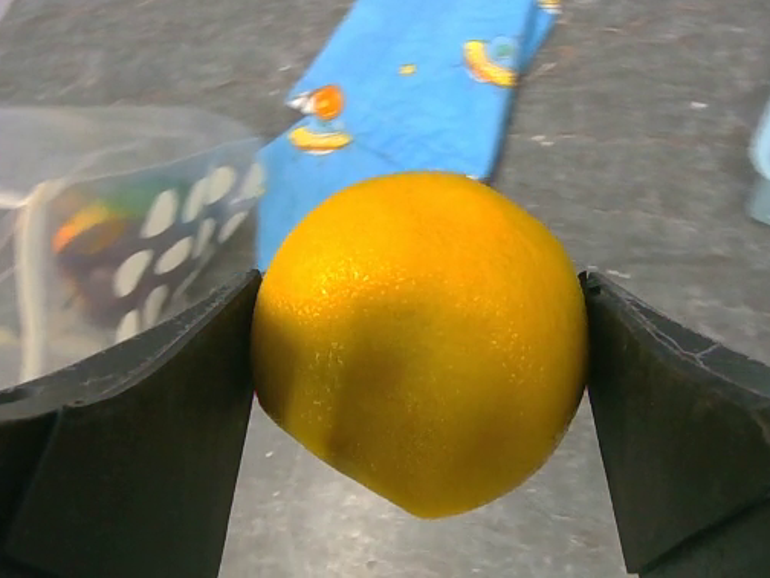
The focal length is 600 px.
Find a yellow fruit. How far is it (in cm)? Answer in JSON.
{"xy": [420, 344], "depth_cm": 11.3}
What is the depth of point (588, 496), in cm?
35.0
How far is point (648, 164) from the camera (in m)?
0.405
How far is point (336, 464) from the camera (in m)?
0.120
